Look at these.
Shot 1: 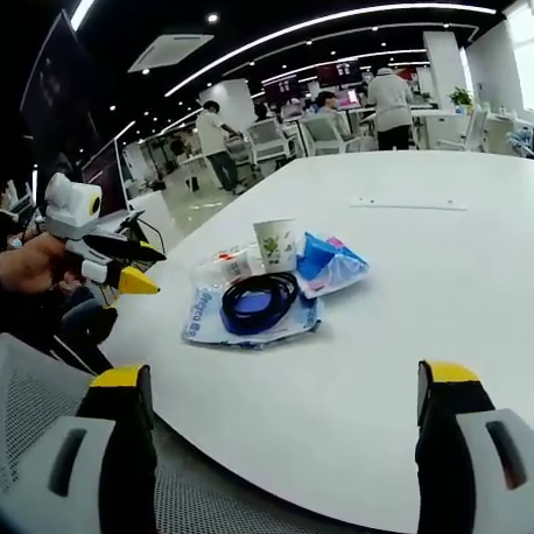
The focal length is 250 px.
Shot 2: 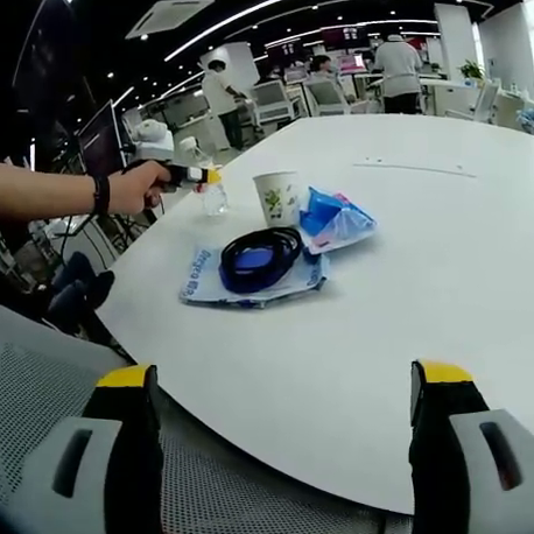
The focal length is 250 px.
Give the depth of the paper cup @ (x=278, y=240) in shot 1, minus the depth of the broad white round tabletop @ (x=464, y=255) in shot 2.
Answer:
114 millimeters.
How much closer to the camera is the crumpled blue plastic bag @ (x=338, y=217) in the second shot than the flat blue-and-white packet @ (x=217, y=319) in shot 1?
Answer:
71 millimeters.
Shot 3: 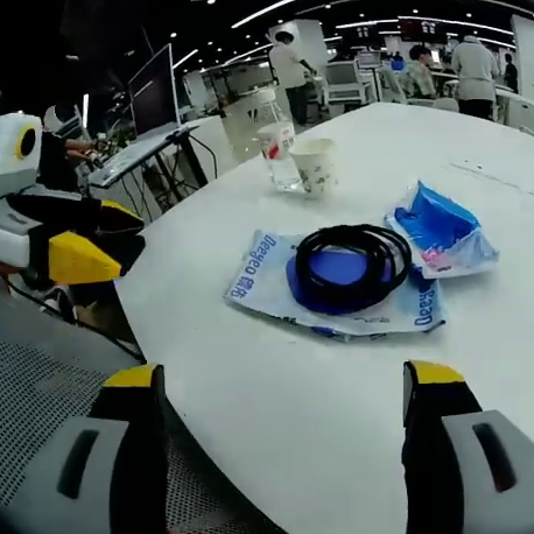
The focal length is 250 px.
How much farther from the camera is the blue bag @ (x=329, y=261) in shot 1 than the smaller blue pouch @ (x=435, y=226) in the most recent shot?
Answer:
113 millimeters.
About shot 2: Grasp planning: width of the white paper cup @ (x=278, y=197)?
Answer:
56 millimeters.
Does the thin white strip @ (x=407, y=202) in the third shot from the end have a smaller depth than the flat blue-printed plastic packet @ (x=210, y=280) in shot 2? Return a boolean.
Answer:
False
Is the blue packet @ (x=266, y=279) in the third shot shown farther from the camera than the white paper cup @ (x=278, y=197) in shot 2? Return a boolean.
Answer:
False
